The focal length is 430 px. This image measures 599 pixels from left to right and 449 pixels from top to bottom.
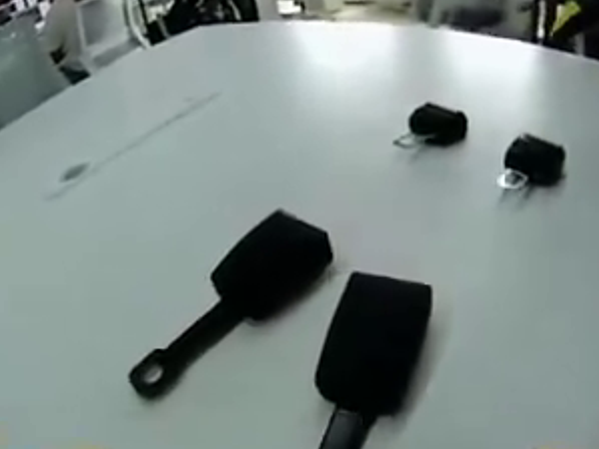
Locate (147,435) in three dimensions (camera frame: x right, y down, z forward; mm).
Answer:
(-89, 120, 211)

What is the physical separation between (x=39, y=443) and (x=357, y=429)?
0.204 m

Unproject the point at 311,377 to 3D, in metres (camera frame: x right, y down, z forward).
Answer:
(0.006, 0.086, 0.228)

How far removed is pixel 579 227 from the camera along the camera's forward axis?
0.918ft

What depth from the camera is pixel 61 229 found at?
15.65 inches

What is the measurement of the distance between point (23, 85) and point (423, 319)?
3.687 ft

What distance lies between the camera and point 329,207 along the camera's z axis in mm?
345

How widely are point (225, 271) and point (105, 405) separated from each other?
0.391 feet

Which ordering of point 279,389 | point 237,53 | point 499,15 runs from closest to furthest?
point 279,389, point 237,53, point 499,15

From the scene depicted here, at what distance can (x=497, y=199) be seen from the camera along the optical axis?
0.321 metres

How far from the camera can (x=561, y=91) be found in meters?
0.473

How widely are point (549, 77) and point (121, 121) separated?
643 mm

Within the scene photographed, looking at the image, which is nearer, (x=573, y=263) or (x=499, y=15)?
(x=573, y=263)

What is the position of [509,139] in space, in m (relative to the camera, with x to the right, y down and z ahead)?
(0.212, -0.089, 0.389)

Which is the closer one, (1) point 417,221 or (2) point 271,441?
(2) point 271,441

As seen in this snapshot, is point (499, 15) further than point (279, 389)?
Yes

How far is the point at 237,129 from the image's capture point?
0.491 m

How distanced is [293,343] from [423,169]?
20.6cm

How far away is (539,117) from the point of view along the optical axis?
1.374 ft

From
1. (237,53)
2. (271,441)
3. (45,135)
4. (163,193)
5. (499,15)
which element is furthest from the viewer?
(499,15)

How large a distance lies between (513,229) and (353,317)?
6.17 inches

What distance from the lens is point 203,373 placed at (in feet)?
0.790

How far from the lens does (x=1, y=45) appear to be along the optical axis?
33.13 inches
